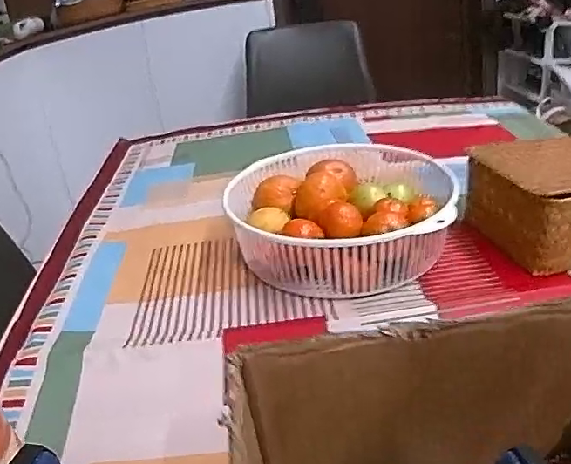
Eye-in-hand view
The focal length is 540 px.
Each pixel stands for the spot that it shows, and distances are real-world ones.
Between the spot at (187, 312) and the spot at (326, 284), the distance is 5.6 inches.
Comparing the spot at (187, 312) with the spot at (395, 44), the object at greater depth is the spot at (395, 44).
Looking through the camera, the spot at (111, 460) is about 14.5 inches away.
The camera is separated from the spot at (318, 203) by 22.8 inches.
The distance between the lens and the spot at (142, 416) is 16.0 inches.
